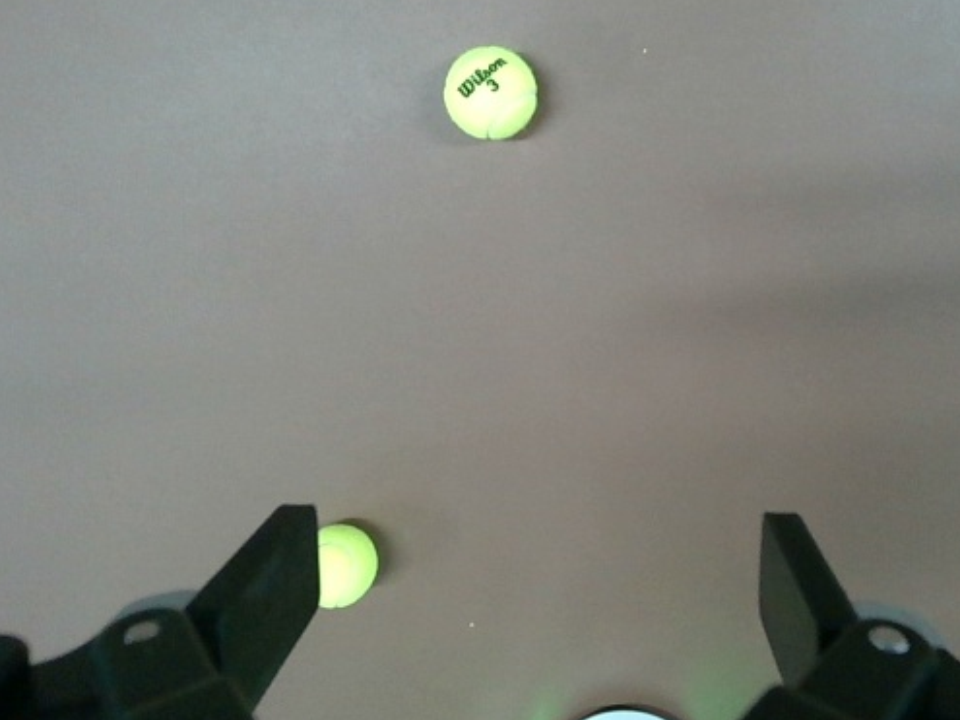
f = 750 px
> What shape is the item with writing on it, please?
It is round, like a sphere.
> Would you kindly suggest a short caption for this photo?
Two tennis balls on a grey surface
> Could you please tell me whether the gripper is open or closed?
The gripper is open.
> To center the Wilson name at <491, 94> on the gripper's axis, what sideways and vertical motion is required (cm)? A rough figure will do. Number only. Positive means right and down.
[-6, -15]
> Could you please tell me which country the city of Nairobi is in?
Kenya
